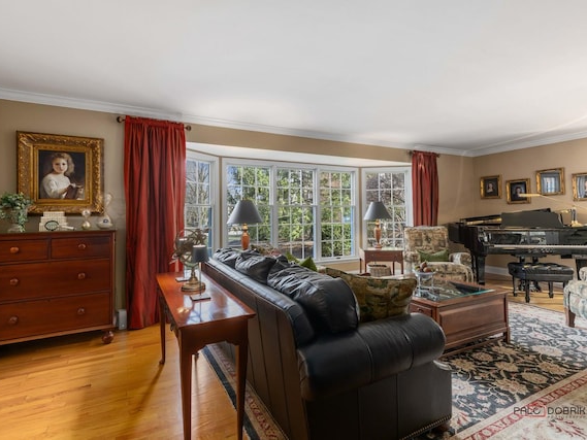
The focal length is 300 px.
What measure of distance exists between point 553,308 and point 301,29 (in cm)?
435

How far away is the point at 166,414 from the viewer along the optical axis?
6.09 feet

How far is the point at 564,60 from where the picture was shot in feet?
8.50

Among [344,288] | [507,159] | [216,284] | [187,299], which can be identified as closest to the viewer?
[344,288]

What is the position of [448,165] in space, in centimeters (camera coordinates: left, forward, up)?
(-297, 594, 105)

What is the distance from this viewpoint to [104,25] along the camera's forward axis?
1.97 metres

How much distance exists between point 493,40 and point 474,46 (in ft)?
0.40

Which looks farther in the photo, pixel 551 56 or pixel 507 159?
pixel 507 159

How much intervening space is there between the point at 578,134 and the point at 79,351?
7.21 meters

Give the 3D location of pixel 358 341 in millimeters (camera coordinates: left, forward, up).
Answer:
(-289, 1368, -546)

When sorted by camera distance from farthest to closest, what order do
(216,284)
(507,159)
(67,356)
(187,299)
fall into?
(507,159), (67,356), (216,284), (187,299)

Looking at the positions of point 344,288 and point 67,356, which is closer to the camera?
point 344,288

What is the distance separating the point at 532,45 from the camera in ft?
7.74

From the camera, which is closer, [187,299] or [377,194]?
[187,299]

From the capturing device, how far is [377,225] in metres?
5.49

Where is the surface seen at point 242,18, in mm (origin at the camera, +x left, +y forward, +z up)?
(330, 1943, 1307)

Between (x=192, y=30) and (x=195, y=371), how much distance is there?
2535 millimetres

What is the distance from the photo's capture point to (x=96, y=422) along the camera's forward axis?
178cm

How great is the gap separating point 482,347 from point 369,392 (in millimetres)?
1921

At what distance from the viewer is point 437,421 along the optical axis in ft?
5.48

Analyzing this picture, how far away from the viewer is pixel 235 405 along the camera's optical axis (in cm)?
197

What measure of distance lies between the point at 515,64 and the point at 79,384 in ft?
14.2

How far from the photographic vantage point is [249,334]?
1891 mm
